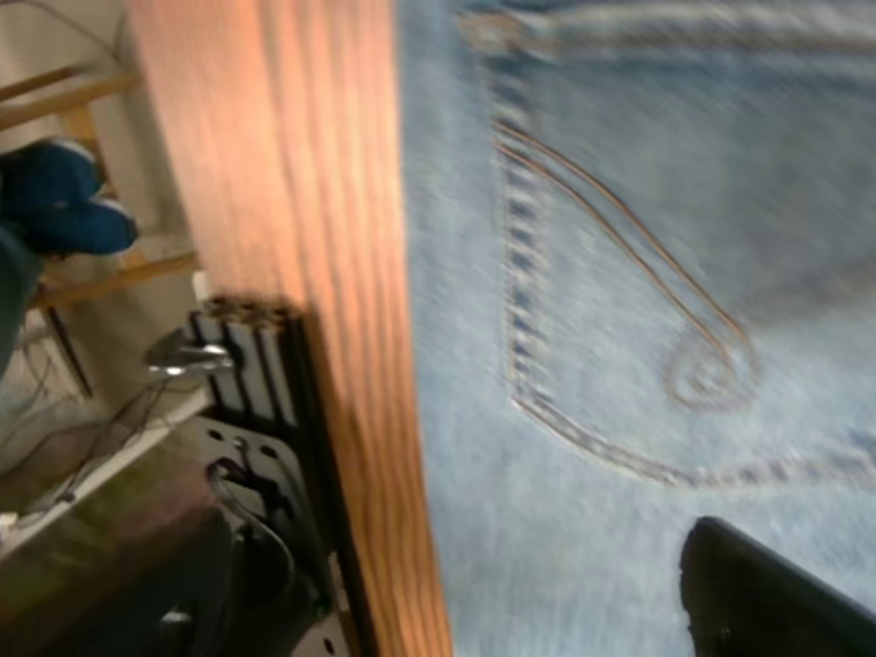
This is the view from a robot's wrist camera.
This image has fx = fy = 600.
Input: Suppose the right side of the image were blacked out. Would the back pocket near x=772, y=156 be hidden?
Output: Yes
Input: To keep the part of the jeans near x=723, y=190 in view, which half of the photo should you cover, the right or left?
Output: Left
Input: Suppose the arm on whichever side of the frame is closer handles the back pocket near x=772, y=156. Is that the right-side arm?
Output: Yes
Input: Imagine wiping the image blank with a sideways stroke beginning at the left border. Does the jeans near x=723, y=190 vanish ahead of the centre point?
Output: No
